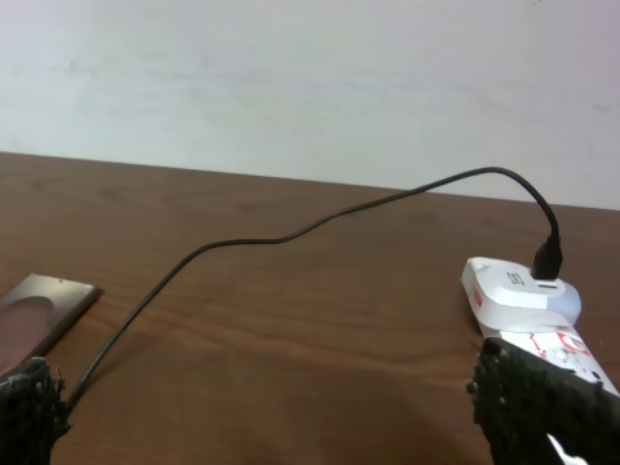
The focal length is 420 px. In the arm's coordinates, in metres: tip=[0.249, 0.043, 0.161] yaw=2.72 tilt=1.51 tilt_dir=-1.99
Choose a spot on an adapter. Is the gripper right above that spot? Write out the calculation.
Adapter: pixel (521, 291)
Spot straight below the gripper: below the picture
Gap right in the picture ≈ 0.200 m
Gap up in the picture ≈ 0.184 m
Picture right, in the arm's axes = (cos(yaw), sin(yaw)) = (cos(2.72), sin(2.72)) = (-0.912, 0.409)
Picture up, in the arm's axes = (-sin(yaw), cos(yaw)) = (-0.409, -0.912)
Move = gap right · picture right + gap up · picture up = 0.200 · (-0.912, 0.409) + 0.184 · (-0.409, -0.912) = (-0.258, -0.086) m
Target = tip + move = (0.249, 0.043) + (-0.258, -0.086) = (-0.009, -0.043) m
Length of the move = √((-0.258)² + (-0.086)²) = 0.272 m
Lined up (within 0.02 m)? 0.272 ≥ 0.02, so no
